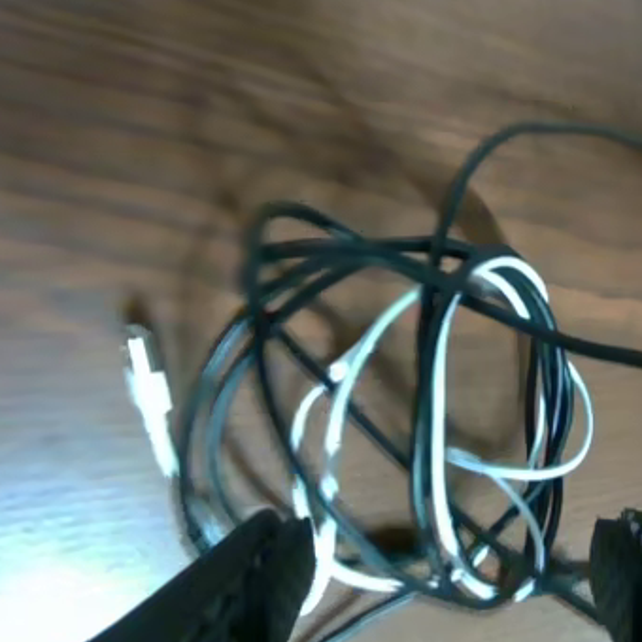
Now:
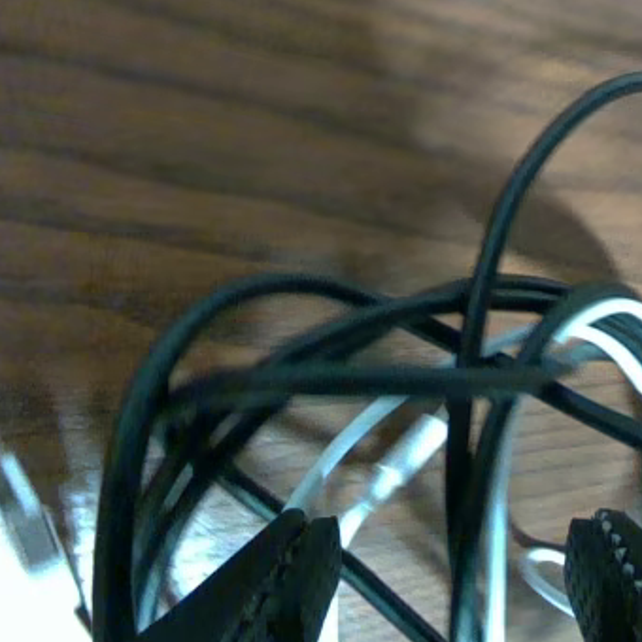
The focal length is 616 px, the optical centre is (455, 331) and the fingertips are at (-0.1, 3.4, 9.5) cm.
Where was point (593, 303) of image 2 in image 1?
[494, 257]
